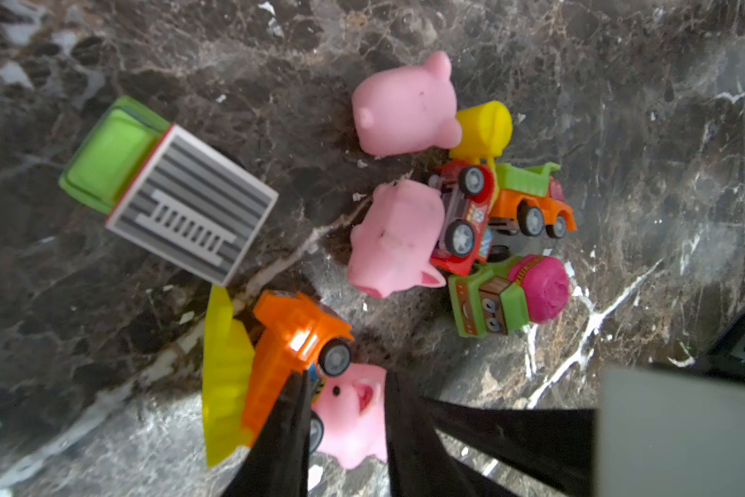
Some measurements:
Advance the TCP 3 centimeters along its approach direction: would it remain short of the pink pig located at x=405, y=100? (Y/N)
Y

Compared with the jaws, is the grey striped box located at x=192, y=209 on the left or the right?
left

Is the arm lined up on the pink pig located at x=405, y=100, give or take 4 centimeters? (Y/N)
N

